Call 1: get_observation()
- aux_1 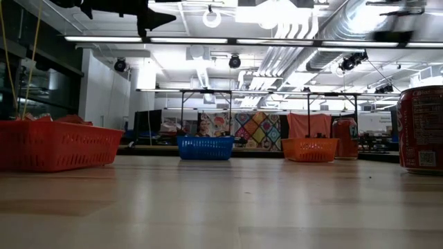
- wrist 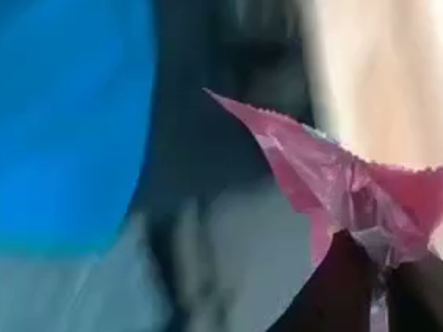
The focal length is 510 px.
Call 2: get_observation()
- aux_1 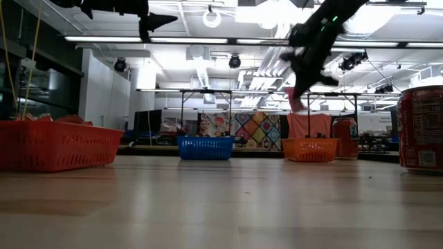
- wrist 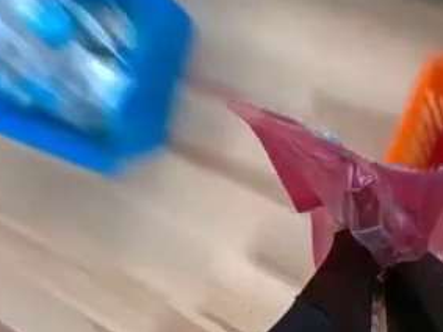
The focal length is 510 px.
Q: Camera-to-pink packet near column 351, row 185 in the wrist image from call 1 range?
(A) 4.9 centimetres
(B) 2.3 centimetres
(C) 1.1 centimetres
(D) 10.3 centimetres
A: (D) 10.3 centimetres
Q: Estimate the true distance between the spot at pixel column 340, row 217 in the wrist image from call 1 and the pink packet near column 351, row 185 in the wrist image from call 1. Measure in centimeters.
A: 0.7 centimetres
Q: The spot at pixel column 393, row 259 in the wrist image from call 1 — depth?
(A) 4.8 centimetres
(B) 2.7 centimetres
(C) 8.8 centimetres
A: (C) 8.8 centimetres
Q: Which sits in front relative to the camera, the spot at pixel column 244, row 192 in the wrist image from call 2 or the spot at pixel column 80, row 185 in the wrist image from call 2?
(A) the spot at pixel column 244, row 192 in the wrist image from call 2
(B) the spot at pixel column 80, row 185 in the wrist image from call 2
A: (A) the spot at pixel column 244, row 192 in the wrist image from call 2
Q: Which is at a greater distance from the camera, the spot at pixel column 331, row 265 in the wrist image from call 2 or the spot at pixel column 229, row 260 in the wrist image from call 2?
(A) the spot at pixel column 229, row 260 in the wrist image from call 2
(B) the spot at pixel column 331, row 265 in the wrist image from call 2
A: (A) the spot at pixel column 229, row 260 in the wrist image from call 2
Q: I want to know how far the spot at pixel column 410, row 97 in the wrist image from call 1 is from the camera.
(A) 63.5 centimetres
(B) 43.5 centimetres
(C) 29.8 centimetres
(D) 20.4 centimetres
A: (C) 29.8 centimetres
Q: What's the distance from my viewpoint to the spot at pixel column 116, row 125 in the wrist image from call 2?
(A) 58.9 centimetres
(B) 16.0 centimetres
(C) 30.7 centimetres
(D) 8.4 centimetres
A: (C) 30.7 centimetres
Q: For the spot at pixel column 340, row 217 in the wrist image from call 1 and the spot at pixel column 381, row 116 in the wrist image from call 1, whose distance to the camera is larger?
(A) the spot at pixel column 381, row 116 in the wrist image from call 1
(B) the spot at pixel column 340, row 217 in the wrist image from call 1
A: (A) the spot at pixel column 381, row 116 in the wrist image from call 1
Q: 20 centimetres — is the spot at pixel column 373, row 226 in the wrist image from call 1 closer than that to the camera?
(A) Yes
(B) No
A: (A) Yes
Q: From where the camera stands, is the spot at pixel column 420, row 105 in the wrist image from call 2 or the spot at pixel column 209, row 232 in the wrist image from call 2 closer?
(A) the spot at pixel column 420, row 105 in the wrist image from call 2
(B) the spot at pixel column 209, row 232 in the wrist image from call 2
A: (A) the spot at pixel column 420, row 105 in the wrist image from call 2
